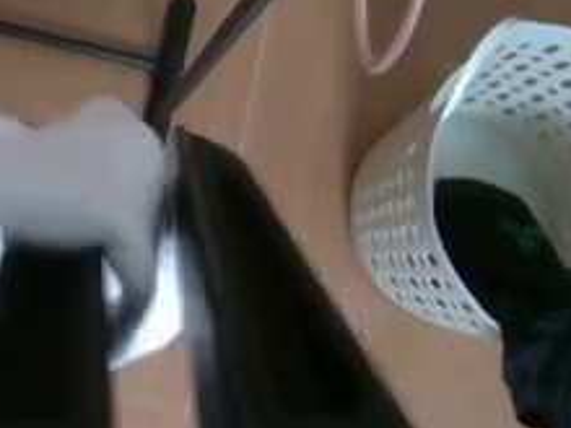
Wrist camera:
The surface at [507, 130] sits 1.40 meters from the camera.
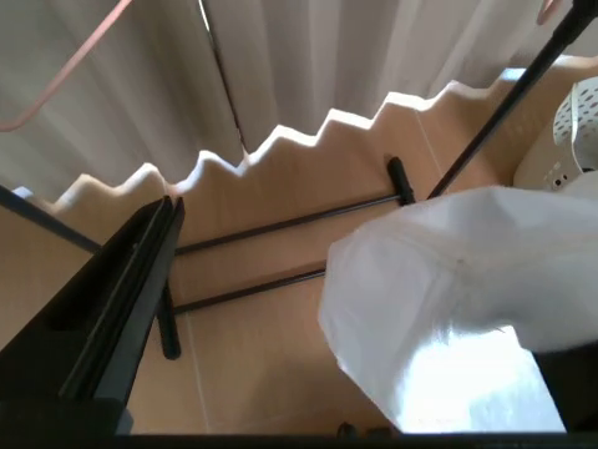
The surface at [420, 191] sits 1.22 meters from the camera.
